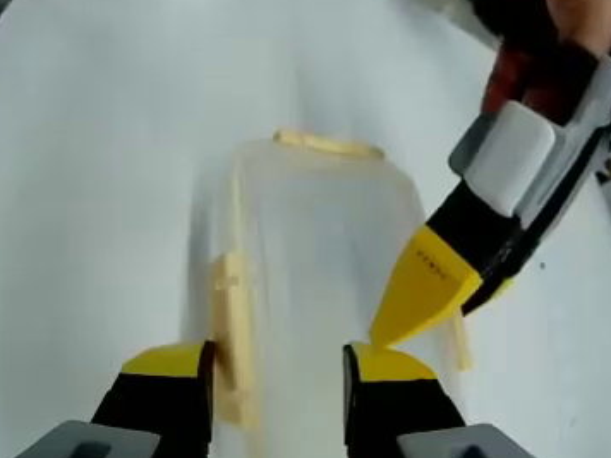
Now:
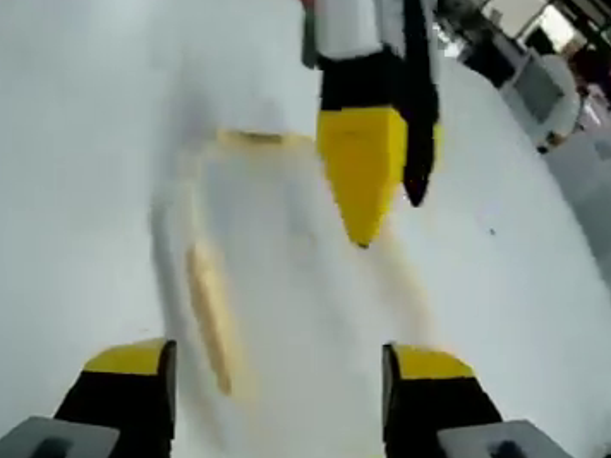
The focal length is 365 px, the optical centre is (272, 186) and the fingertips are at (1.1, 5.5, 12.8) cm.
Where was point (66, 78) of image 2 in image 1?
[117, 54]
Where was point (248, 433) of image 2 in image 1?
out of view
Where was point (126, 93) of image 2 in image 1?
[182, 77]
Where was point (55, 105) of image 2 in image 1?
[103, 82]
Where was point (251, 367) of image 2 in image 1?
[269, 395]
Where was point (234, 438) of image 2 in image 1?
out of view
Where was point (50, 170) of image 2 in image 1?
[91, 149]
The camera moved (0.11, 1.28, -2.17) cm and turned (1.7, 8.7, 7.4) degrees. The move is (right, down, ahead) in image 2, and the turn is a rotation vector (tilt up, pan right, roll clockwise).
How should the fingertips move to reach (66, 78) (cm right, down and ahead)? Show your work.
Same point in image 1: (117, 54)
Lens distortion: too large to triangulate
Depth by eye ≈ 24.3 cm
Right of the camera ≈ -16.2 cm
Down from the camera ≈ -8.5 cm
Offset = (right, down, depth) − fingertips = (-16.2, -8.5, 24.3) − (1.1, 5.5, 12.8) = (-17.3, -14.0, 11.5) cm
Would the fingertips close on that exact spot? no
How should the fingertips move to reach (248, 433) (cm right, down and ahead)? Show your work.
Same point in image 1: out of view, so can't triangulate
Depth by eye ≈ 16.5 cm
Right of the camera ≈ -1.4 cm
Down from the camera ≈ 13.4 cm
Offset = (right, down, depth) − fingertips = (-1.4, 13.4, 16.5) − (1.1, 5.5, 12.8) = (-2.5, 7.9, 3.7) cm
Would the fingertips close on that exact spot? no
